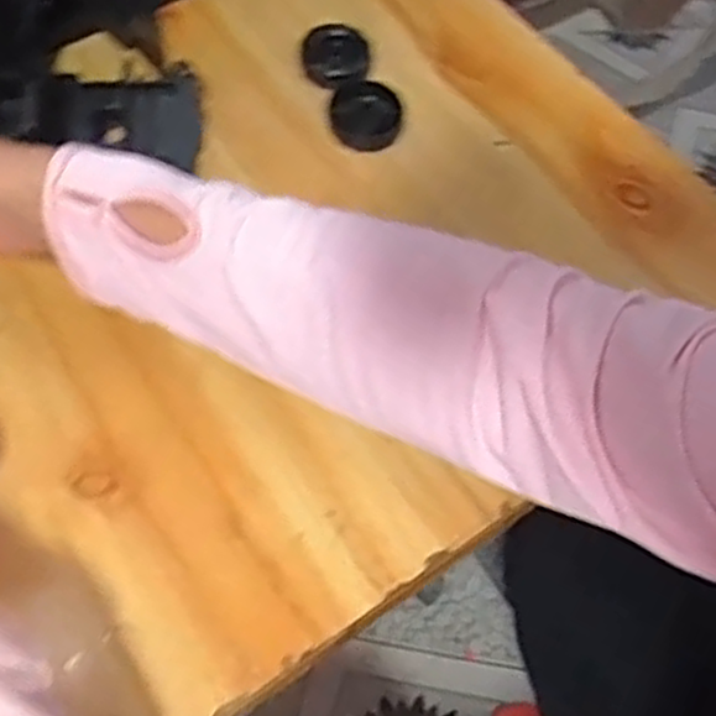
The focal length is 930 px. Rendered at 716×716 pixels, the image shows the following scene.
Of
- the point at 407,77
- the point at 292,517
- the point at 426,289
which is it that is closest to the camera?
the point at 426,289

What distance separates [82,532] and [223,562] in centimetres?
6.6

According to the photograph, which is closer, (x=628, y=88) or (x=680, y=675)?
(x=680, y=675)

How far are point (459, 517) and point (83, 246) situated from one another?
0.686ft

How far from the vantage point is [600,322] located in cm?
32.4

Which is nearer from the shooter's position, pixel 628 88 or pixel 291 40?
pixel 291 40

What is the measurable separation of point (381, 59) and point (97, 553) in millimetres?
339

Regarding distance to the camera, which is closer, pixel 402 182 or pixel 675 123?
pixel 402 182

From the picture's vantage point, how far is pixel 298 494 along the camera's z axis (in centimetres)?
44.5

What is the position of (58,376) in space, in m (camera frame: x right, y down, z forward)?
(-0.151, 0.009, 0.472)

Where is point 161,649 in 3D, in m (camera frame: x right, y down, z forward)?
(-0.085, 0.126, 0.409)

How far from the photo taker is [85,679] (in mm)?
399

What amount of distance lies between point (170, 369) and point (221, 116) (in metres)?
0.175

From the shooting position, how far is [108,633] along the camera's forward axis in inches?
16.17

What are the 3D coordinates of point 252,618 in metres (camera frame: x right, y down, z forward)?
(-0.046, 0.115, 0.416)

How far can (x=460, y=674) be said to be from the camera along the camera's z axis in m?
0.957

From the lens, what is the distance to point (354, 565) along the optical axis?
0.428 m

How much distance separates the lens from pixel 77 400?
0.466 metres

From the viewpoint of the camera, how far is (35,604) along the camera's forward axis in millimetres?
412

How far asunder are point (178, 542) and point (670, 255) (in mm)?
311

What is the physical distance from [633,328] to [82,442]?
269mm

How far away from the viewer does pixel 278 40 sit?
1.939 feet

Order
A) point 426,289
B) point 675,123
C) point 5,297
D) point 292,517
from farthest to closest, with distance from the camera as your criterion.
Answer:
point 675,123, point 5,297, point 292,517, point 426,289
